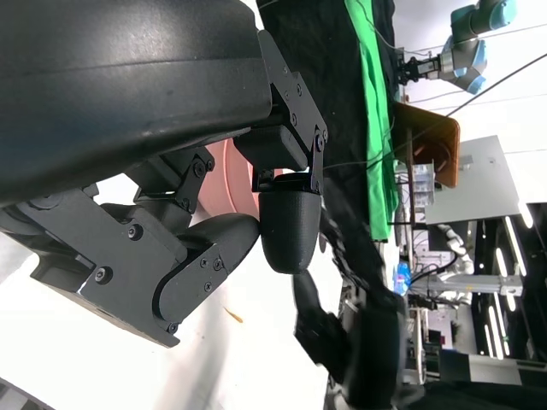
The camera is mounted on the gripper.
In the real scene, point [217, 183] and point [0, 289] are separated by 17.8 centimetres, point to point.
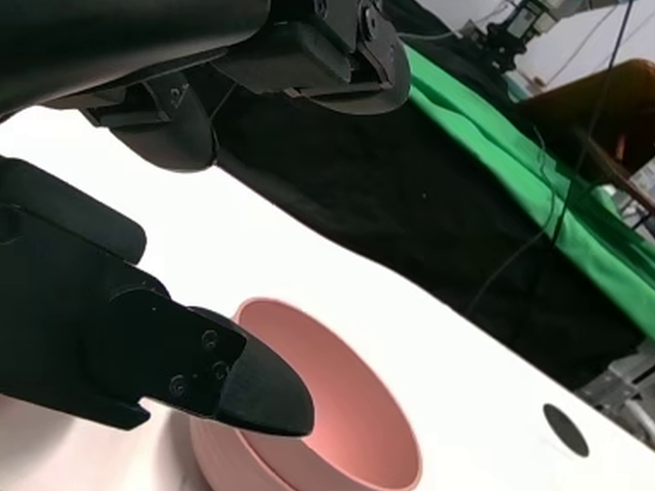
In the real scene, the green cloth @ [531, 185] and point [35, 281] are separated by 96.0 centimetres, point to point.
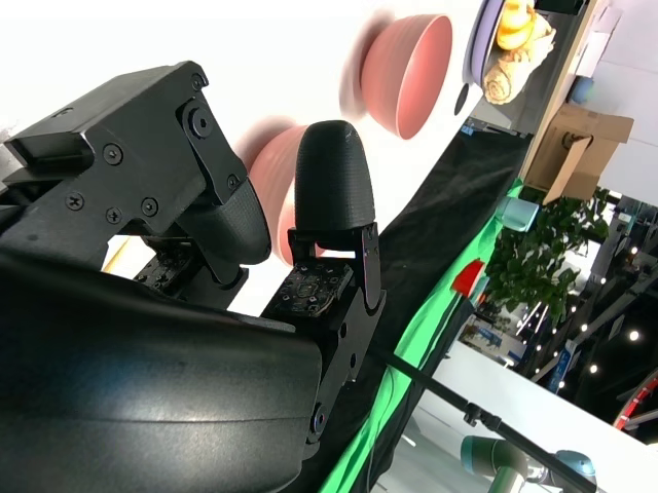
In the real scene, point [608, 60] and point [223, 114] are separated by 201.5 centimetres, point to point.
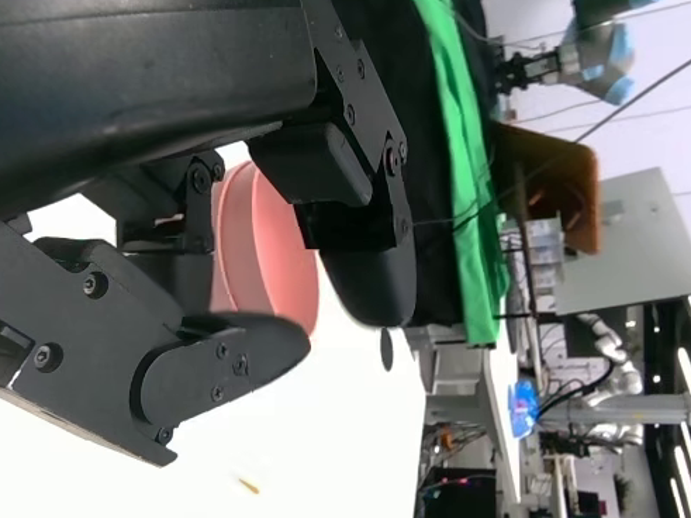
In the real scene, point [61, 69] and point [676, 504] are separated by 496.4 centimetres, point to point.
